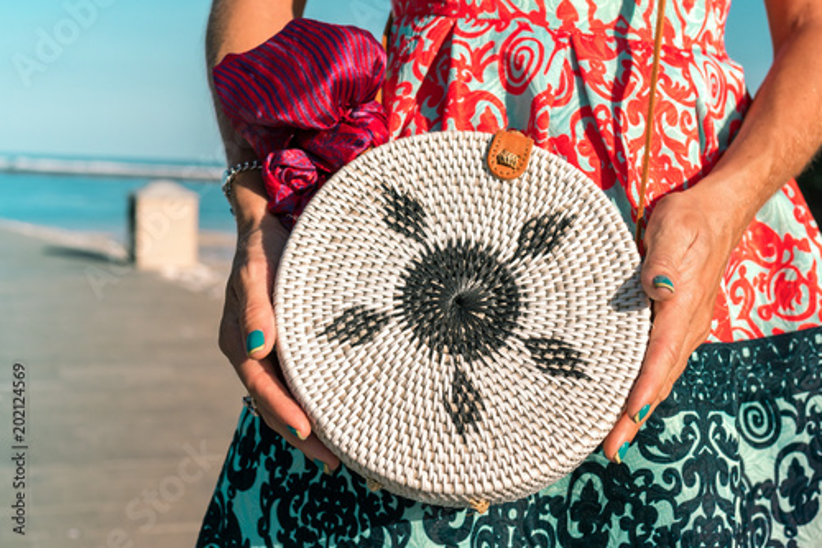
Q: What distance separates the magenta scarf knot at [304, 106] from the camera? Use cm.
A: 75.1cm.
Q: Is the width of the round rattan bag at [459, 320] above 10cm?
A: Yep.
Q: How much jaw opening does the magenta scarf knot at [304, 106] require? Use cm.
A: 10.2cm.
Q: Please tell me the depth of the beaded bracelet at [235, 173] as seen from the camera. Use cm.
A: 79.6cm.
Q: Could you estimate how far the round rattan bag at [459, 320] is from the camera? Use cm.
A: 69.7cm.
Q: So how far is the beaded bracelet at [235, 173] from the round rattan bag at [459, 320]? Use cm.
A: 18.3cm.
